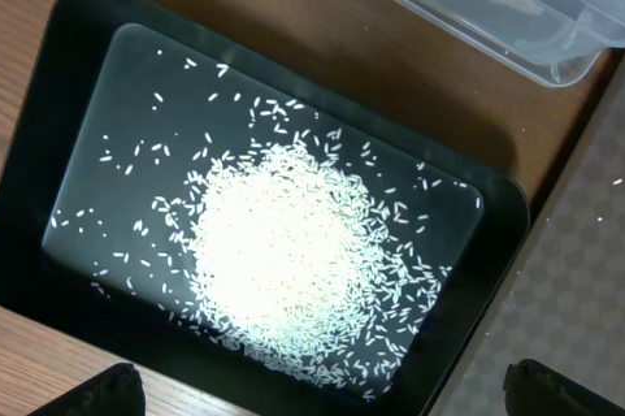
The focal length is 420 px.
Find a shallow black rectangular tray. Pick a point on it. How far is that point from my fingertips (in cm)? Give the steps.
Where the fingertips would meet: pixel (317, 384), depth ≈ 9.5 cm
Shallow black rectangular tray: pixel (25, 284), depth ≈ 25.9 cm
Forward = object depth − fingertip depth = 25.9 − 9.5 = 16.4 cm
Right of the fingertips ≈ -18.3 cm
Down from the fingertips ≈ -0.3 cm
Straight-line distance = √(forward² + right² + down²) = √(16.4² + (-18.3)² + (-0.3)²) = 24.6 cm
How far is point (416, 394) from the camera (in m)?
0.271
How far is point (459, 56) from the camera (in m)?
0.247
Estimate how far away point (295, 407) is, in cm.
27.0
